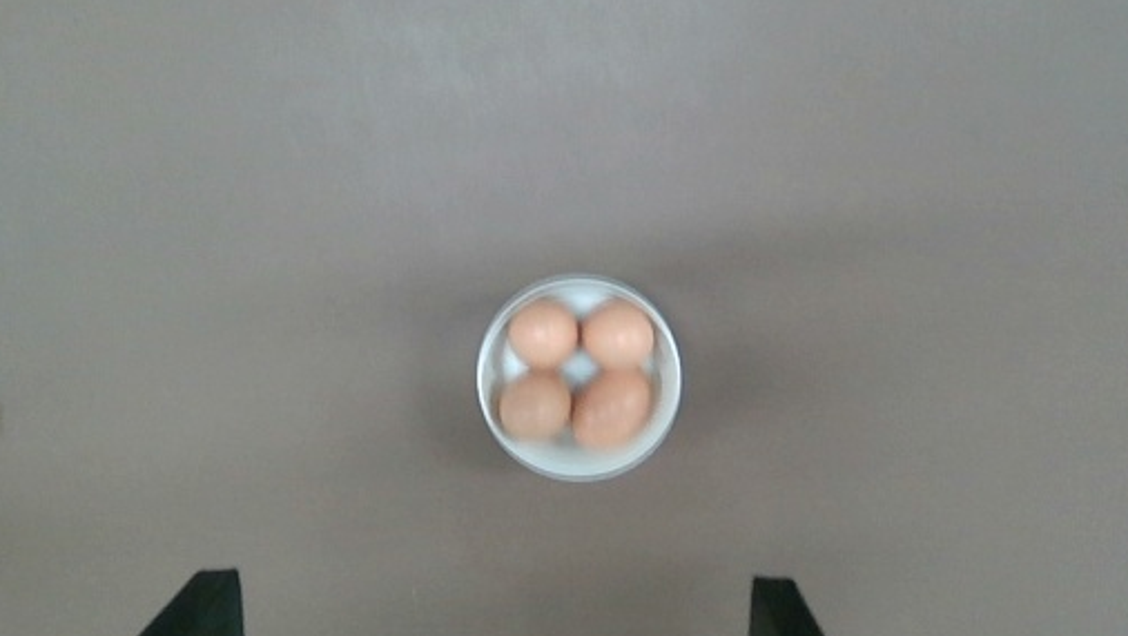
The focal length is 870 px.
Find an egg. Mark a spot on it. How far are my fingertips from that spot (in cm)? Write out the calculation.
Where the fingertips would meet: at (503, 594), depth ≈ 16.4 cm
Egg: at (616, 400), depth ≈ 50.4 cm
Ahead = object depth − fingertip depth = 50.4 − 16.4 = 34.0 cm
Right of the fingertips ≈ 4.3 cm
Down from the fingertips ≈ 1.0 cm
Distance = √(ahead² + right² + down²) = √(34.0² + 4.3² + 1.0²) = 34.3 cm
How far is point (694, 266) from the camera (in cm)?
54.1
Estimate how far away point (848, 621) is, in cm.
57.9
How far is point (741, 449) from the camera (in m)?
0.560
